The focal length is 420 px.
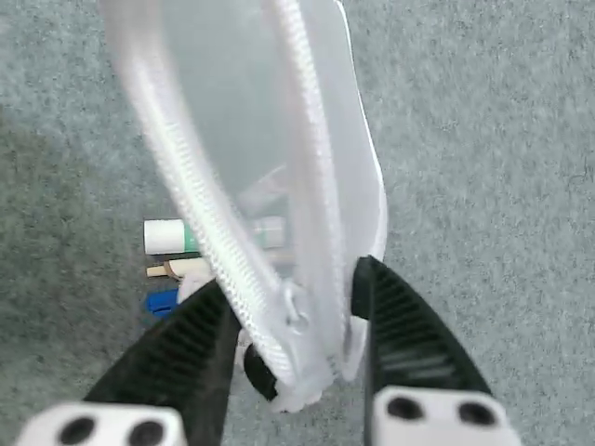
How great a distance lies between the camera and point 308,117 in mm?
98

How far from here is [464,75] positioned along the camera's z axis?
0.311 m

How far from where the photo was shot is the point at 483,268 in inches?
12.76

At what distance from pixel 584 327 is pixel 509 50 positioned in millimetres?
239

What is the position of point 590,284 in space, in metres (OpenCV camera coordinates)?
(0.254, 0.056, 0.360)

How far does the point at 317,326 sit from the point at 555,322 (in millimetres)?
321

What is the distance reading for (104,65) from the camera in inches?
9.25

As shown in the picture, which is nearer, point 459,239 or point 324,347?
point 324,347

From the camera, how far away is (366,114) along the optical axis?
11.32 inches

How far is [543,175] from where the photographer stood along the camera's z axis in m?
0.338

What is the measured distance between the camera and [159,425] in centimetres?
7.3

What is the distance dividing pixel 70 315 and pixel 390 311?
0.199 meters

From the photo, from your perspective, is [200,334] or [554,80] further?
[554,80]

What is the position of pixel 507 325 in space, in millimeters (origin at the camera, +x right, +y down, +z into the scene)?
(169, 84, 333)

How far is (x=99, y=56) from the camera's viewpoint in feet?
0.767

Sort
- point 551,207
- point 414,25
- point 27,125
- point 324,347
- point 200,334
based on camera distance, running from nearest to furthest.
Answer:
1. point 200,334
2. point 324,347
3. point 27,125
4. point 414,25
5. point 551,207

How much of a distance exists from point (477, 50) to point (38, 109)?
0.293 m

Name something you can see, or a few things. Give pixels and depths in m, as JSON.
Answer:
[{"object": "white cap", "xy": [168, 235], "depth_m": 0.234}]
